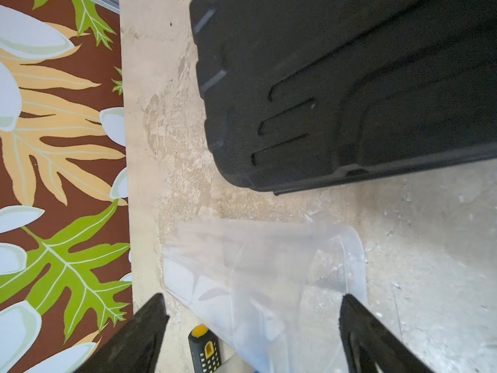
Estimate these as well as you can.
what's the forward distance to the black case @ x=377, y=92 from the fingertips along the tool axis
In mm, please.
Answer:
Approximately 14 mm
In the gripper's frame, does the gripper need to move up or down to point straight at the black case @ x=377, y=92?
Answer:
Up
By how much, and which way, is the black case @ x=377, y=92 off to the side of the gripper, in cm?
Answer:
Right: 4.1 cm
